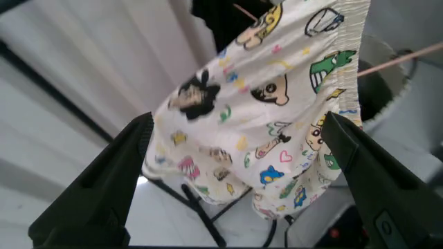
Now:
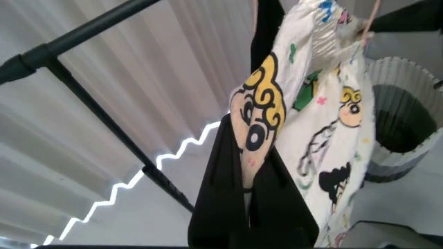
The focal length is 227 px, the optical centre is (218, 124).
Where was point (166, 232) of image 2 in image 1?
[142, 214]
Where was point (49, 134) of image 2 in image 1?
out of view
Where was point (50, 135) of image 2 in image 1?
out of view
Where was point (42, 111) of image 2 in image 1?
out of view
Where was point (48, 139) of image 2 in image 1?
out of view
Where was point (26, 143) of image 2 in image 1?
out of view
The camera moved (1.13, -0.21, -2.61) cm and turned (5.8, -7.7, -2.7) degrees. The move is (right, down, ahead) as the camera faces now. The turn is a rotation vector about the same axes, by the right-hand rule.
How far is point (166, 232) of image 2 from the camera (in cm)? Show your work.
Same point in image 1: (142, 214)
Lens distortion: small
Corrected for the turn = (142, 214) rotated by (-5.8, 7.7, 2.7) degrees = (167, 235)
Disparity in y = 235 - 232 = 3 px, too small to triangulate
Depth ~ 130.7 cm
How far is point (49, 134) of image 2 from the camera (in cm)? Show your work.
Same point in image 1: out of view, so can't triangulate
Depth ~ 106.7 cm
